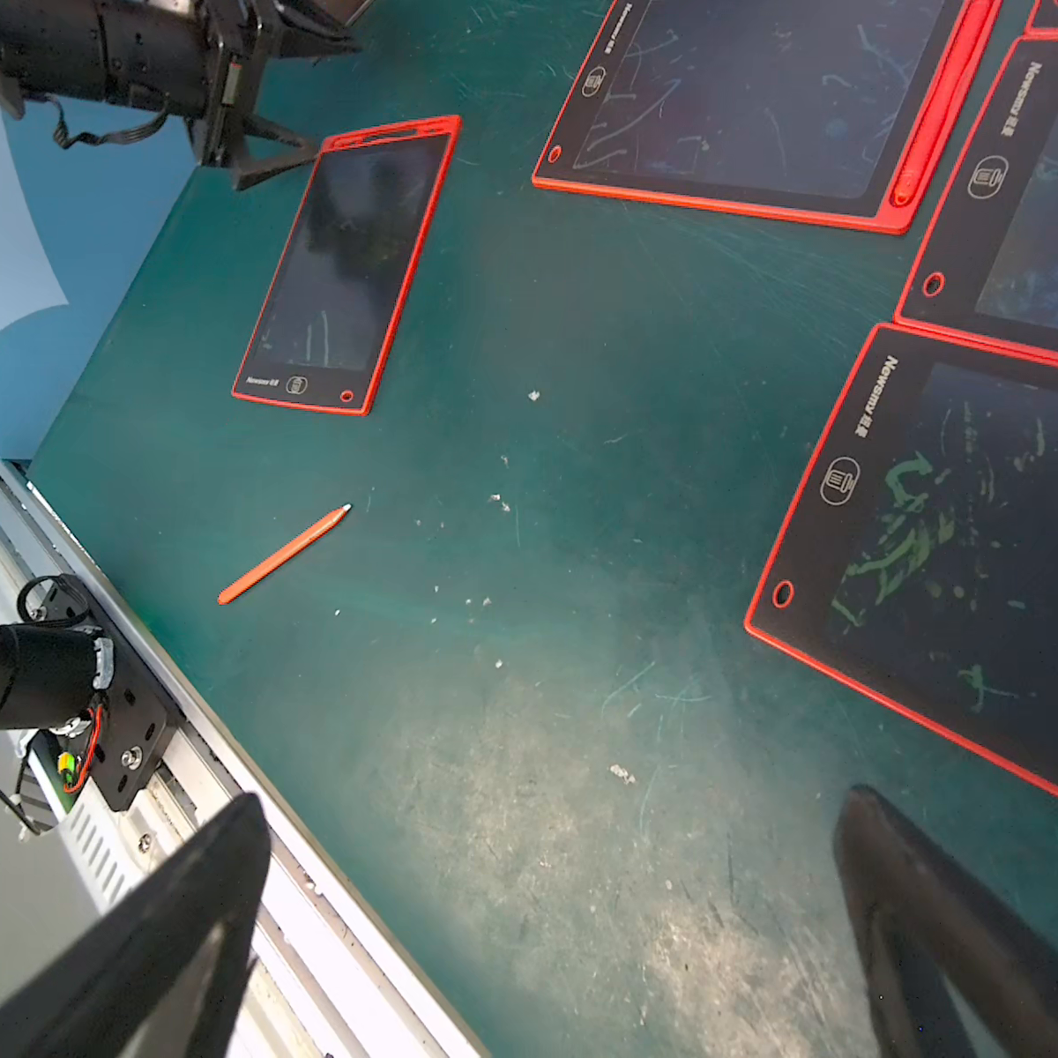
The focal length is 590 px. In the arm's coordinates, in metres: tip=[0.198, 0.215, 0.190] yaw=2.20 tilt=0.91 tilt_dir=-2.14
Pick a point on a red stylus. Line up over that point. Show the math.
Red stylus: at (283, 555)
Going straight down, the gripper lands at: (734, 780)
Offset right in the picture ≈ -0.278 m
Offset up in the picture ≈ 0.121 m
Picture right, in the arm's axes = (cos(yaw), sin(yaw)) = (cos(2.20), sin(2.20)) = (-0.589, 0.808)
Picture up, in the arm's axes = (-sin(yaw), cos(yaw)) = (-0.808, -0.589)
Move = offset right × picture right + offset up × picture up = -0.278 × (-0.589, 0.808) + 0.121 × (-0.808, -0.589) = (0.066, -0.296) m
Target = tip + move = (0.198, 0.215) + (0.066, -0.296) = (0.264, -0.081) m
Length of the move = √(0.066² + (-0.296)²) = 0.303 m
Lined up before the move (within 0.02 m)? 0.303 ≥ 0.02, so no
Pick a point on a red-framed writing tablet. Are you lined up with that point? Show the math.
Red-framed writing tablet: at (346, 267)
Going straight down, the gripper lands at: (734, 780)
Offset right in the picture ≈ -0.249 m
Offset up in the picture ≈ 0.327 m
Picture right, in the arm's axes = (cos(yaw), sin(yaw)) = (cos(2.20), sin(2.20)) = (-0.589, 0.808)
Picture up, in the arm's axes = (-sin(yaw), cos(yaw)) = (-0.808, -0.589)
Move = offset right × picture right + offset up × picture up = -0.249 × (-0.589, 0.808) + 0.327 × (-0.808, -0.589) = (-0.118, -0.394) m
Target = tip + move = (0.198, 0.215) + (-0.118, -0.394) = (0.080, -0.179) m
Length of the move = √((-0.118)² + (-0.394)²) = 0.411 m
Lined up (within 0.02 m)? 0.411 ≥ 0.02, so no
